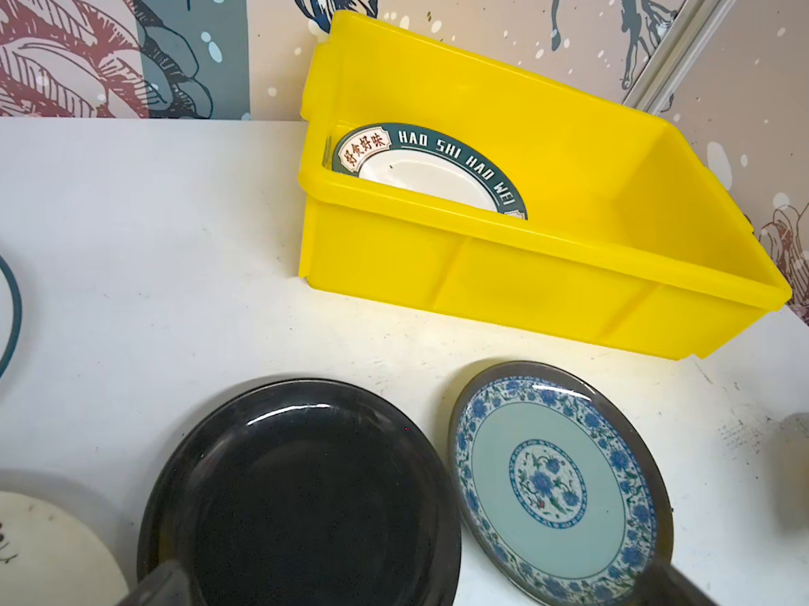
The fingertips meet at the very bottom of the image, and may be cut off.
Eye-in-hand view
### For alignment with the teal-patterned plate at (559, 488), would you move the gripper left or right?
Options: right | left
right

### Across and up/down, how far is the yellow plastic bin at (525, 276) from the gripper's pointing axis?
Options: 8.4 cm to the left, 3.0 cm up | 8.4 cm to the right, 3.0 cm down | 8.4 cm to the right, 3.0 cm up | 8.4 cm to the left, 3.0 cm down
8.4 cm to the right, 3.0 cm down

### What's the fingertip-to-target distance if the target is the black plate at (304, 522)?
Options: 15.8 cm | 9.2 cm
15.8 cm

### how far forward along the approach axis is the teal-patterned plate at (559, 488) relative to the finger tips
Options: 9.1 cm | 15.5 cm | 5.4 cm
15.5 cm

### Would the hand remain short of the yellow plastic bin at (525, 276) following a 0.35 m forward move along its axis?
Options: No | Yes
No

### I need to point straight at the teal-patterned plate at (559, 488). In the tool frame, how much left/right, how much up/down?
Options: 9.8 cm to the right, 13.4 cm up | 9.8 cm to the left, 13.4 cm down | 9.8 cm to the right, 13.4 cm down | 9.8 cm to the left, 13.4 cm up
9.8 cm to the right, 13.4 cm down

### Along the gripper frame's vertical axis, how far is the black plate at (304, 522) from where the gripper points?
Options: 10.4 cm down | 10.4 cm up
10.4 cm down

